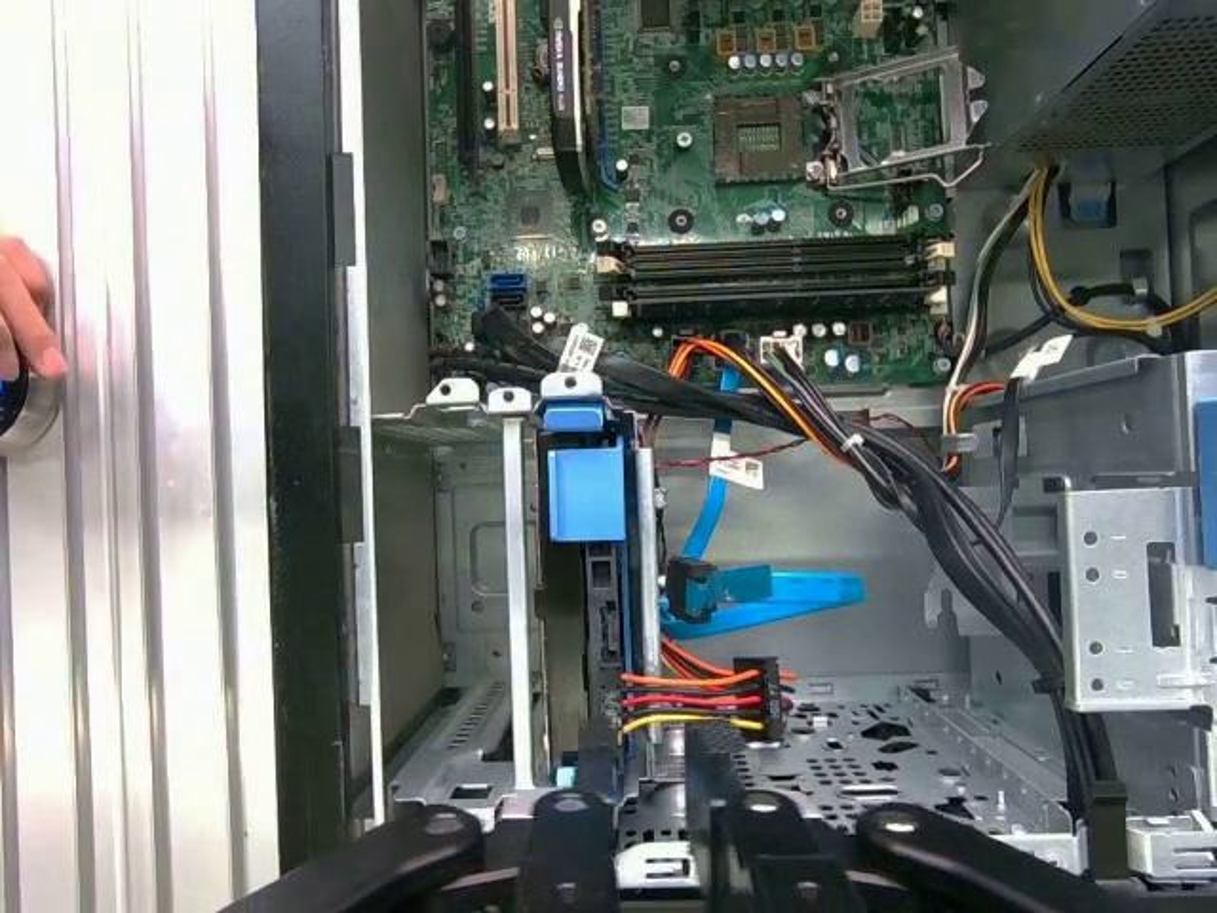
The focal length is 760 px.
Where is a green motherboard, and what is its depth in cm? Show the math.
Pixel: (704, 132)
Opposite edges: (430, 193), (946, 193)
Size in the image = 946 - 430 = 516 px
Physical size ≈ 24.1 cm
Distance from the camera = focal length × physical size / size in the image = 760 × 24.1 / 516 = 35.5 cm
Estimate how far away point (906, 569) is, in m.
0.365
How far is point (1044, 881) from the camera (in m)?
0.093
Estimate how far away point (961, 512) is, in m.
0.272
